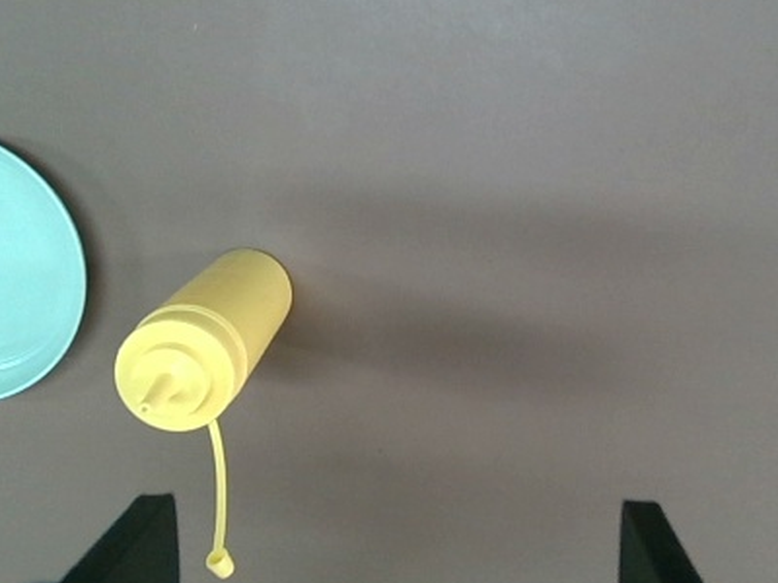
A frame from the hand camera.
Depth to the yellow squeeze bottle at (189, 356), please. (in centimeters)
The yellow squeeze bottle at (189, 356) sits about 38.1 cm away.
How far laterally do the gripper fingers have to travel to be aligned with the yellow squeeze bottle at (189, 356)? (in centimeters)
For the yellow squeeze bottle at (189, 356): 12.2 cm left.
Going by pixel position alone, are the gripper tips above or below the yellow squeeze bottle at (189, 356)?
In the photo, the gripper tips are below the yellow squeeze bottle at (189, 356).
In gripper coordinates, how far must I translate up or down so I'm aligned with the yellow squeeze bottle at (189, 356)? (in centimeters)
The up/down offset of the yellow squeeze bottle at (189, 356) from the tool axis, in the tool frame, is 2.4 cm down.
